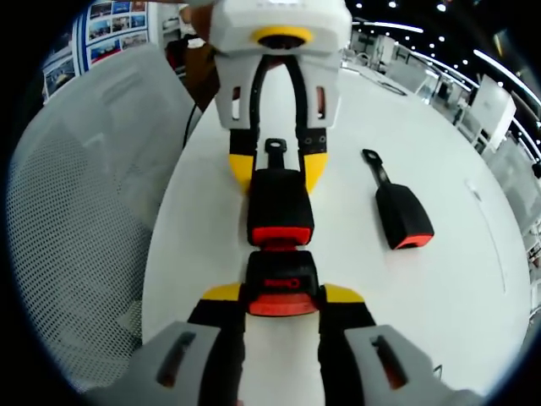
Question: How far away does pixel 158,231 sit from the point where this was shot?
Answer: 14.9 centimeters.

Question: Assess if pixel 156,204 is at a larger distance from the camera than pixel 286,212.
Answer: Yes.

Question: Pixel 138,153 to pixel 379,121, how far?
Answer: 44.6 centimeters.

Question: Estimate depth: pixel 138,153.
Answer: 16.1 centimeters.

